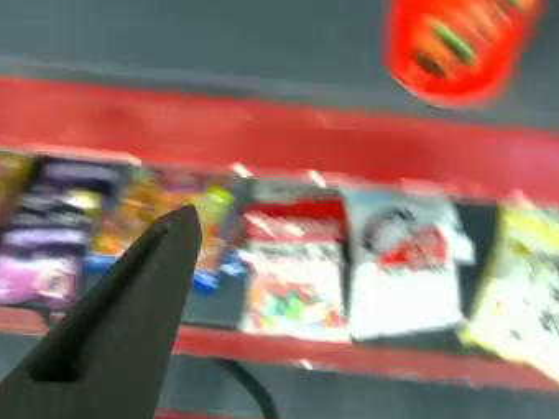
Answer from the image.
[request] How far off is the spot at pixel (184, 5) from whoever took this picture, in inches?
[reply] It's 12.5in away.
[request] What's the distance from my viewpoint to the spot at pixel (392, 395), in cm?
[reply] Looks like 97.2cm.
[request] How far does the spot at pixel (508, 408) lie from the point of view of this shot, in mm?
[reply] Depth: 934mm.
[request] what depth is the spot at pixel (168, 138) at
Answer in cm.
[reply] 29.4cm from the camera.
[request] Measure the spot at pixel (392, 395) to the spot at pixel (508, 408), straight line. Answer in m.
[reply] Best guess: 0.219m.
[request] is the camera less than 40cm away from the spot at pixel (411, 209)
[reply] No.
